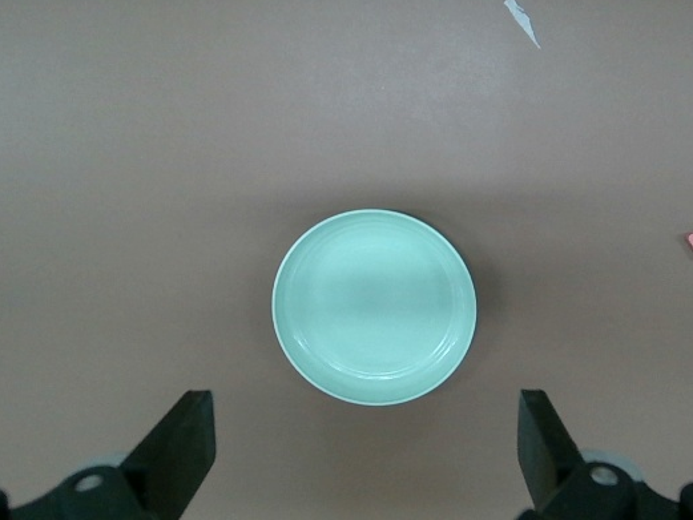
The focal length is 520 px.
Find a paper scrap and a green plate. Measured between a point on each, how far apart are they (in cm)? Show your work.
Paper scrap: at (522, 17), depth: about 47.7 cm
Green plate: at (374, 297), depth: about 52.2 cm
Difference across the image: about 30.1 cm
Depth difference = 52.2 - 47.7 = 4.5 cm
Straight-line distance = sqrt(difference across the image^2 + depth difference^2) = sqrt(30.1^2 + 4.5^2) = 30.4 cm
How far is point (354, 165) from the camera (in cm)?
50.7
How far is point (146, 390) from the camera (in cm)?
55.7
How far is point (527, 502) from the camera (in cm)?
55.3
